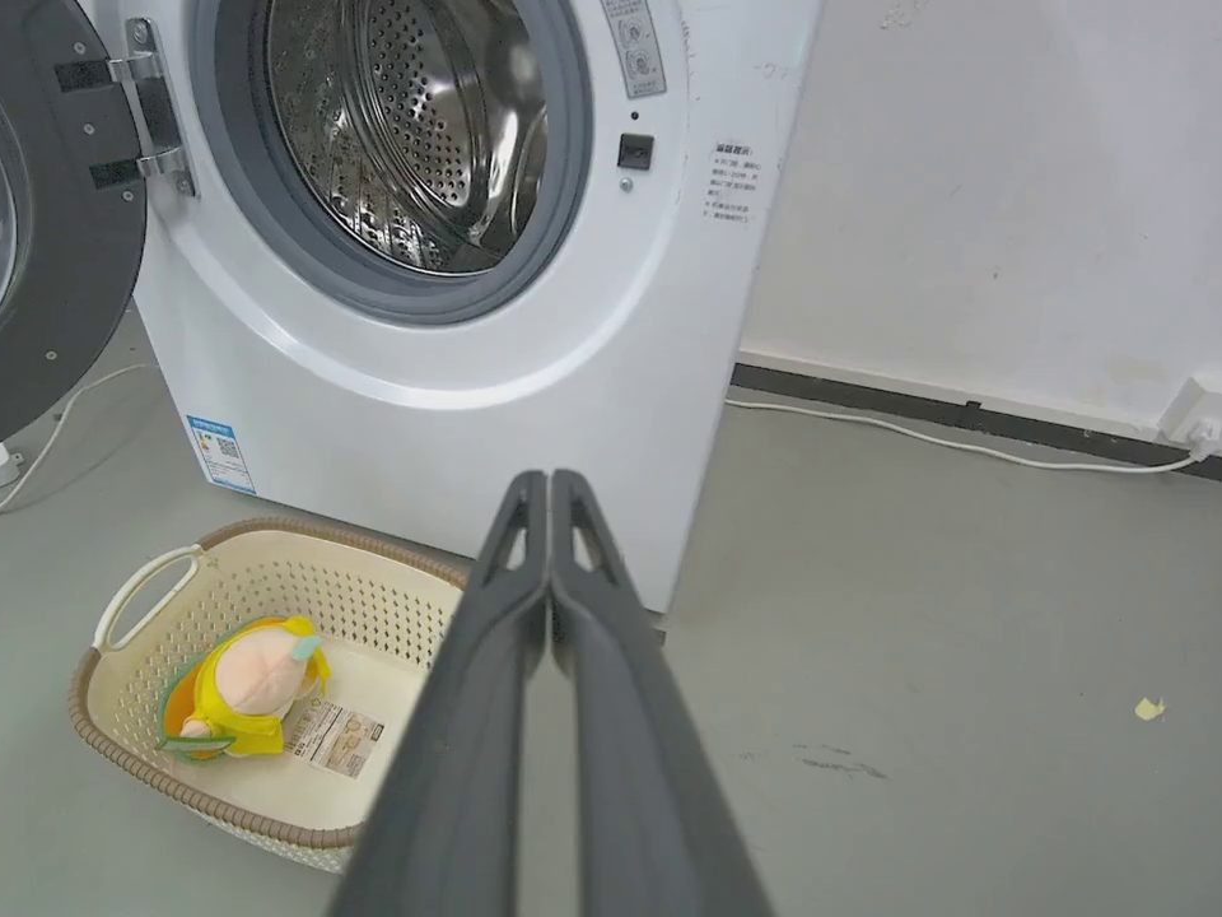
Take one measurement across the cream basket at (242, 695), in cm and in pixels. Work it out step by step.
True size ≈ 25.3 cm
Edge pixels: (193, 811), (316, 524)
Apparent size = √((316 - 193)² + (811 - 524)²) = 312 px
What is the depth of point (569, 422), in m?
0.553
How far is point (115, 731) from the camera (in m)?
0.476
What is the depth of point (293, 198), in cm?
59.3
